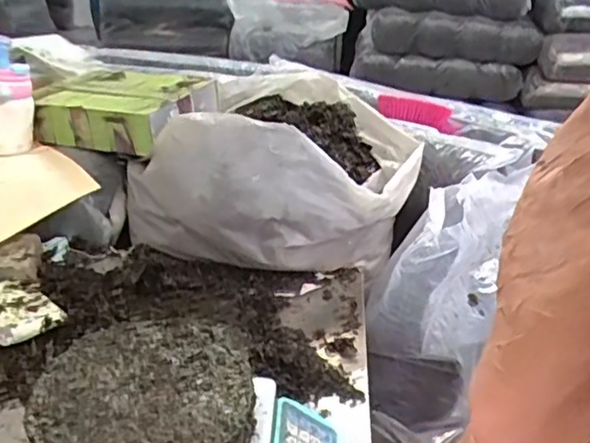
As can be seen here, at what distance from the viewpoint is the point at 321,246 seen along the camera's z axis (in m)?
1.048

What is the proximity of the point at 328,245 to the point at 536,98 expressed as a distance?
1.989 metres

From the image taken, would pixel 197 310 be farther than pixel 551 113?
No

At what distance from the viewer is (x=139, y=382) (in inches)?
23.78

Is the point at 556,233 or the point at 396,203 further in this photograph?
the point at 396,203

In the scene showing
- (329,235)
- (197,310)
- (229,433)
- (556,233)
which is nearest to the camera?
(556,233)

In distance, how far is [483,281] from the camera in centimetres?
113.4

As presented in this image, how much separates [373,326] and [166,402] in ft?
1.637

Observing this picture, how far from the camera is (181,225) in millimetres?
1095

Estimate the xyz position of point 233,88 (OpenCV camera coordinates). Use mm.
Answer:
(-137, -299, 1364)

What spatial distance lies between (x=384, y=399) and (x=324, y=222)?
0.359 meters

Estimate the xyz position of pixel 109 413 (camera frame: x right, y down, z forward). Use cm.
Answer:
(-17.2, 17.8, 56.4)

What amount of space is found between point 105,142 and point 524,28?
2089mm

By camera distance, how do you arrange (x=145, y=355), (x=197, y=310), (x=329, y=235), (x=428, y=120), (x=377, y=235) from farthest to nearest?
(x=428, y=120), (x=377, y=235), (x=329, y=235), (x=197, y=310), (x=145, y=355)

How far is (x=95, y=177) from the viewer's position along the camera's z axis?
124.5cm

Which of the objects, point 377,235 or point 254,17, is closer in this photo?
point 377,235

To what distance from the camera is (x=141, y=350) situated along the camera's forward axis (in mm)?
640

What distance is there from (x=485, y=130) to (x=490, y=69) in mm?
1349

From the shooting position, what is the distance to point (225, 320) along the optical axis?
935mm

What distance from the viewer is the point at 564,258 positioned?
7.25 inches

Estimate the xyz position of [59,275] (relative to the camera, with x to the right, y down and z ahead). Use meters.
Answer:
(-0.422, 0.097, 1.088)

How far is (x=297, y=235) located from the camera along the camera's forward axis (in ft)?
3.314

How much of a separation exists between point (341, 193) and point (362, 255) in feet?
0.619
